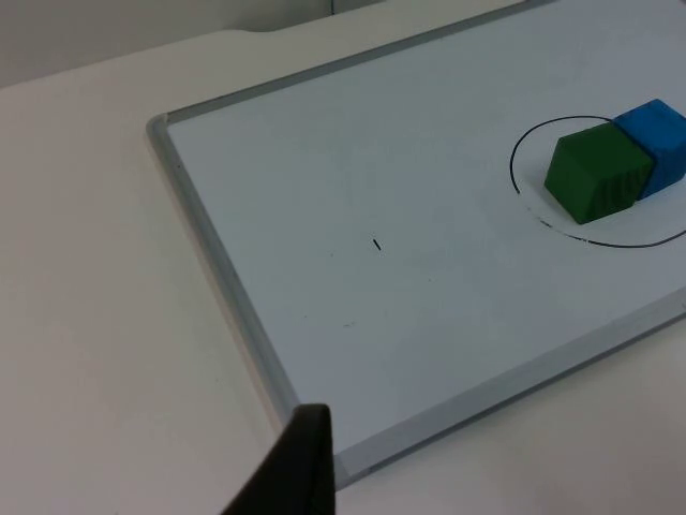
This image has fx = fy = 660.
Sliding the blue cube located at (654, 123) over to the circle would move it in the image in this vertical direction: down.
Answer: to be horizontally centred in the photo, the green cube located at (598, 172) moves left.
